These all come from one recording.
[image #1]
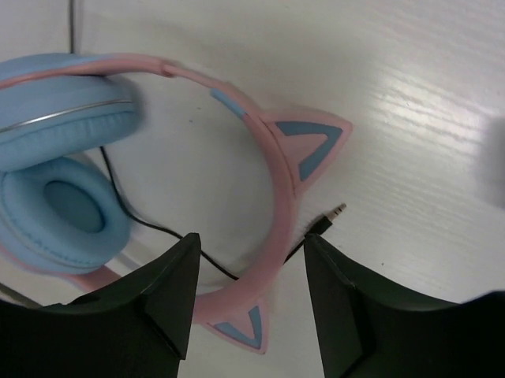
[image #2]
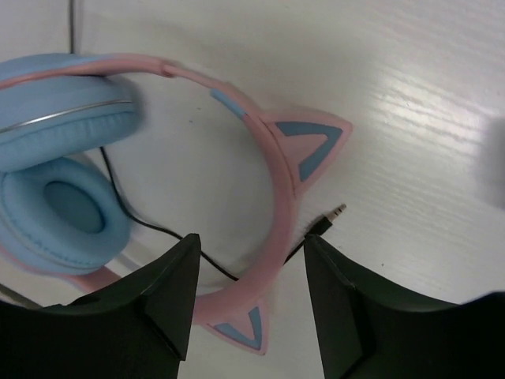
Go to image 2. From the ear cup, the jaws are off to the right as seen in the photo.
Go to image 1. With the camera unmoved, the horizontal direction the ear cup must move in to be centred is right.
